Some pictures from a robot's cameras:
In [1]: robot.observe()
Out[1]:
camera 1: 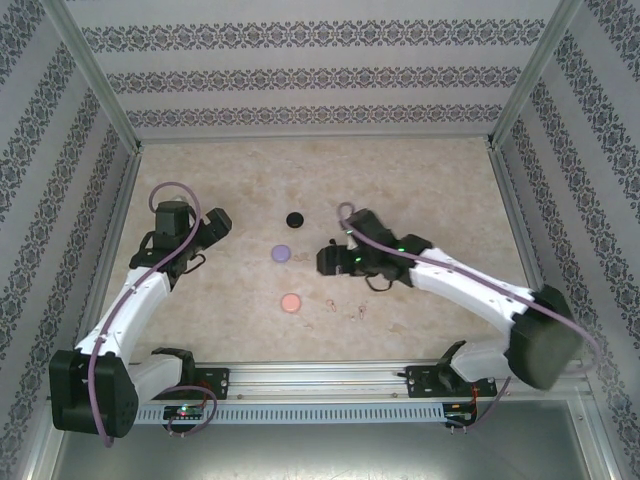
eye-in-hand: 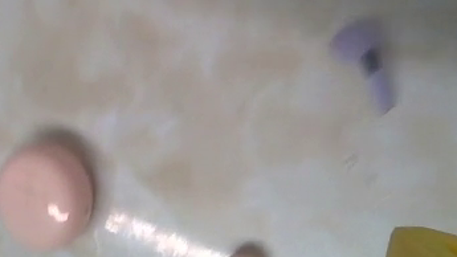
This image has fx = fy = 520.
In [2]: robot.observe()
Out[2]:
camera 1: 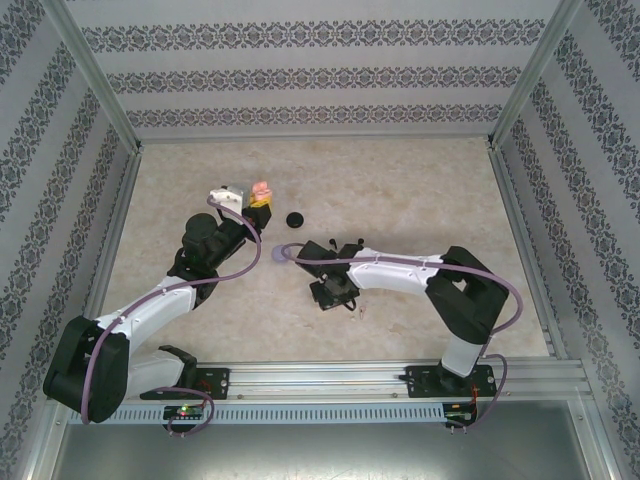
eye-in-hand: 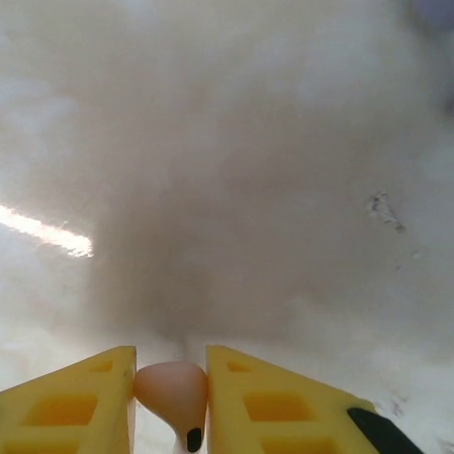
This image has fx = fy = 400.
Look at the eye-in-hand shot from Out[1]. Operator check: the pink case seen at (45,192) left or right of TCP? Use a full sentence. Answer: The lateral correction needed for the pink case seen at (45,192) is to the left.
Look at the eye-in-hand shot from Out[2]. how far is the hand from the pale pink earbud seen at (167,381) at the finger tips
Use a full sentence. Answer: The Euclidean distance from the gripper fingertips to the pale pink earbud seen at (167,381) is 0.005 meters.
